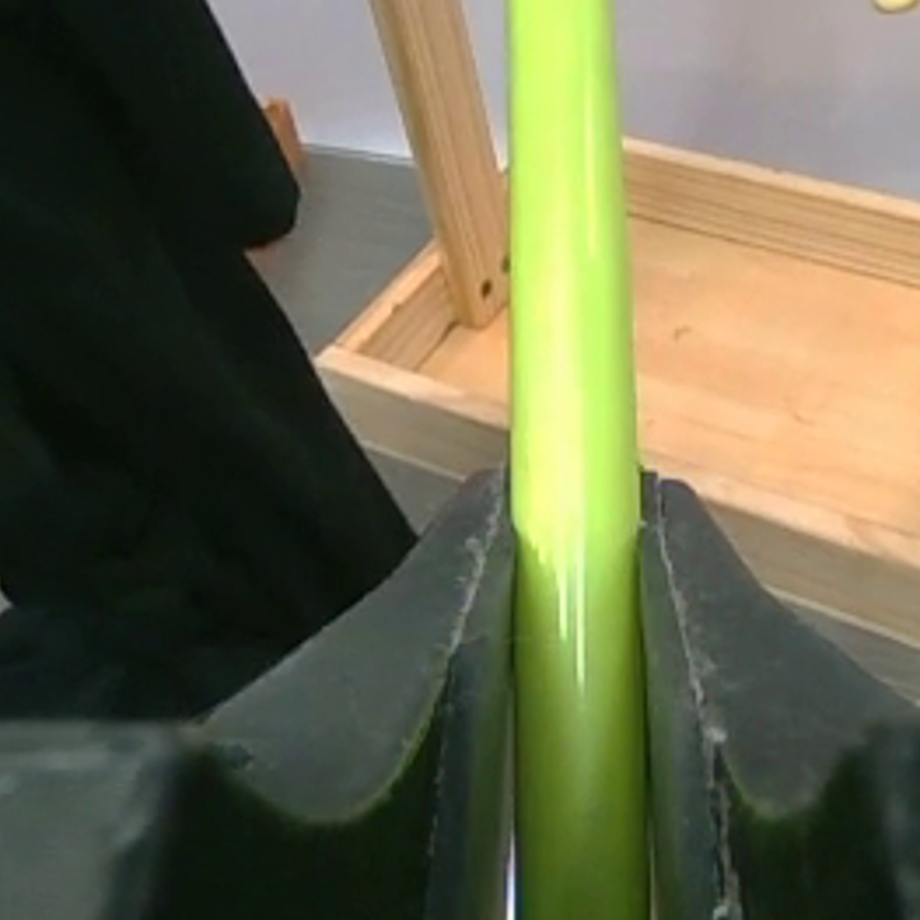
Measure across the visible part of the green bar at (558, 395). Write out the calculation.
Actual span ≈ 1.1 cm
Edges: (513, 396), (636, 394)
Span in the image = √((636 - 513)² + (396 - 394)²) = 123 px
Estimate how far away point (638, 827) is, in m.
0.107
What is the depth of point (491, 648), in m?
0.101
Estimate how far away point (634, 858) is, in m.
0.106
